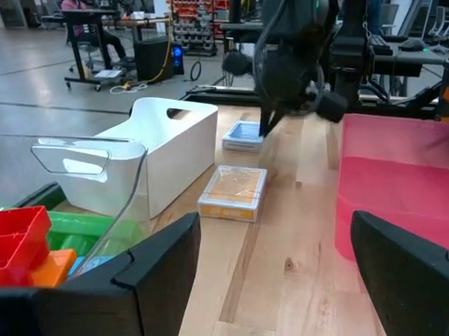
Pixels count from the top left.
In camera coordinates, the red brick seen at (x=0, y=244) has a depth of 0.20 meters.
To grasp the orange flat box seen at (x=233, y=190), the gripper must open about 0.07 meters.
